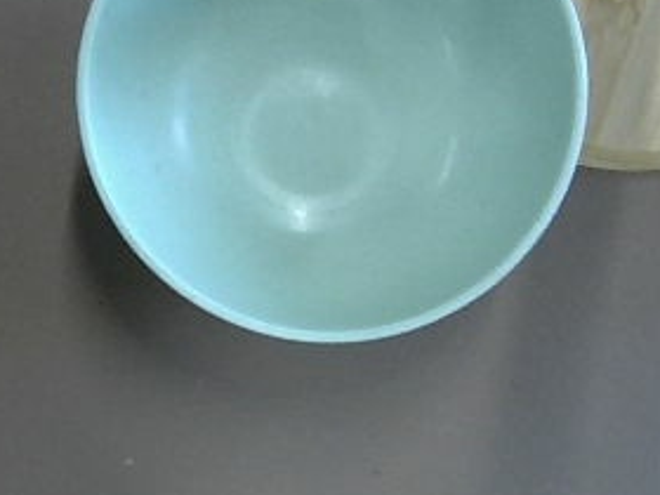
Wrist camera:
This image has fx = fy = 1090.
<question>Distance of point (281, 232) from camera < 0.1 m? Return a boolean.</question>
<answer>false</answer>
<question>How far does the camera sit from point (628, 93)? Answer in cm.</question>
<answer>Estimated at 34.4 cm.</answer>
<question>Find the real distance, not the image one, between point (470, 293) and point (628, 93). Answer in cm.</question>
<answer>9.8 cm or so.</answer>
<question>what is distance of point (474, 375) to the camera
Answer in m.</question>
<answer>Roughly 0.346 m from the viewpoint.</answer>
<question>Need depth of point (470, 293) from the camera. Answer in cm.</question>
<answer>That's 28.7 cm.</answer>
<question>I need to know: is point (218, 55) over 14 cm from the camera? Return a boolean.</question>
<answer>true</answer>
